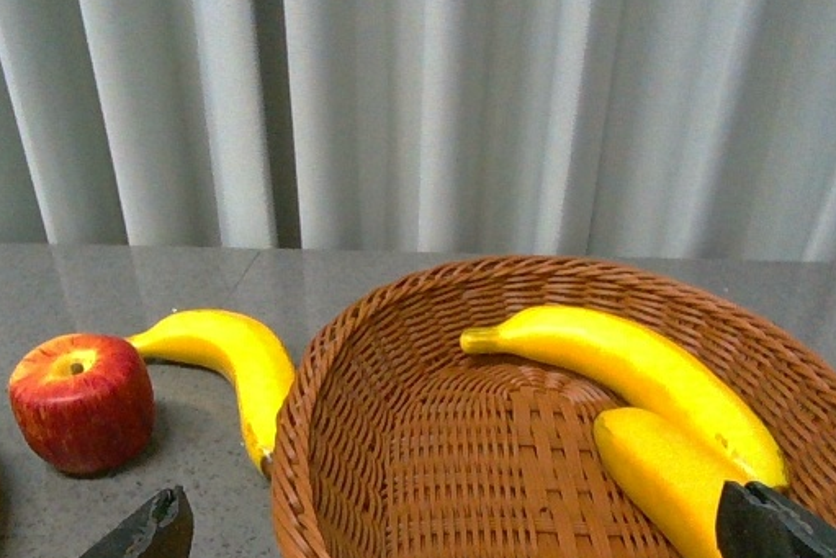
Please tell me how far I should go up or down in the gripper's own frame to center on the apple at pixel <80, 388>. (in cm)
down 10.7 centimeters
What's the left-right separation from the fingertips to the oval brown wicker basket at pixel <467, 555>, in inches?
right 1.1 inches
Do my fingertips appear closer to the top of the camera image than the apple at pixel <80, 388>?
no
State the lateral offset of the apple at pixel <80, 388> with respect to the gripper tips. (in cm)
left 15.9 centimeters
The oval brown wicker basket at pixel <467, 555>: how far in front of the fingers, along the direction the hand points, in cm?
12.5 centimeters
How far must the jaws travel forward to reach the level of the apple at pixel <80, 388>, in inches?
7.7 inches
